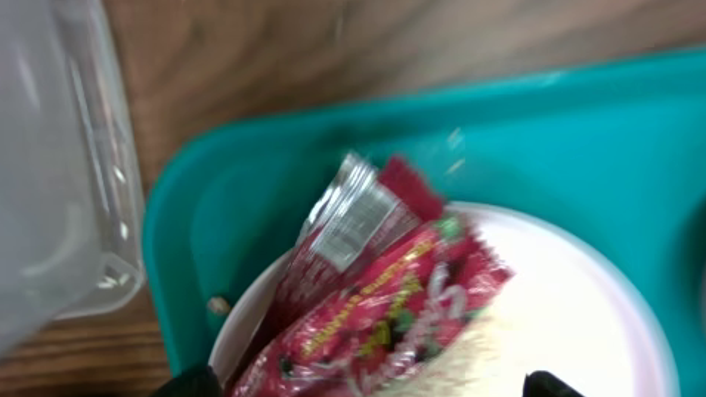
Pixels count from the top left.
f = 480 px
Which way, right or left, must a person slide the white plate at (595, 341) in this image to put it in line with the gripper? left
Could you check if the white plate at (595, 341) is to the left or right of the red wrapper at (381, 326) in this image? right
